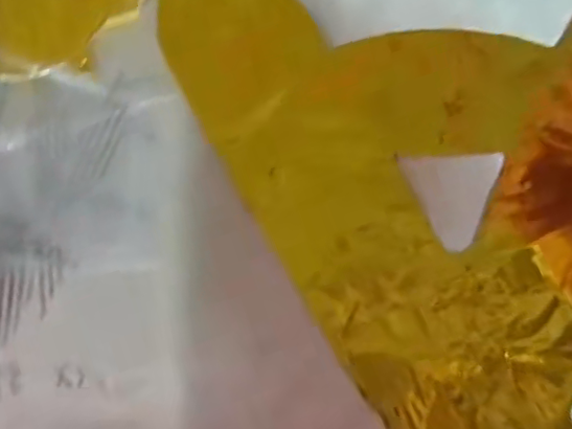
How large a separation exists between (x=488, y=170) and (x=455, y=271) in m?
0.076

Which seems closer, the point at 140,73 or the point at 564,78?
the point at 140,73

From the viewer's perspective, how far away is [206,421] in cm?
36.7

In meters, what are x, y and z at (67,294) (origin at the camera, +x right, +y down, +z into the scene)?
(-0.140, 0.052, 0.366)

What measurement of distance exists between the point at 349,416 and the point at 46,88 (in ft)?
0.953

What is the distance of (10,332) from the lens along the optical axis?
35.4 centimetres

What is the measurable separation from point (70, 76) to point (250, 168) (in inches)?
5.51

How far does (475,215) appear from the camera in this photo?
421 mm

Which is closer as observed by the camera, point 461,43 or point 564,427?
point 564,427

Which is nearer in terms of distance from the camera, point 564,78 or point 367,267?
point 367,267

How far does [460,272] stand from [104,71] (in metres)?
0.275

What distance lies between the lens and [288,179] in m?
0.410

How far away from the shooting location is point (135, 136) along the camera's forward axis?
0.395 m

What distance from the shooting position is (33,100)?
381mm

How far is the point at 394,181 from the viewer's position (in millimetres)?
422

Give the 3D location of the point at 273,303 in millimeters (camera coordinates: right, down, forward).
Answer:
(-9, 58, 388)

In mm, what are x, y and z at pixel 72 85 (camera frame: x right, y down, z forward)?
(-147, -89, 389)

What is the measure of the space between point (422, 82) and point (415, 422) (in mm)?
227

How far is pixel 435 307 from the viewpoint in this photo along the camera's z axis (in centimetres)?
39.4

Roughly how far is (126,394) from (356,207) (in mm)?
194

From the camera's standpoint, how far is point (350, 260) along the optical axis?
0.402m
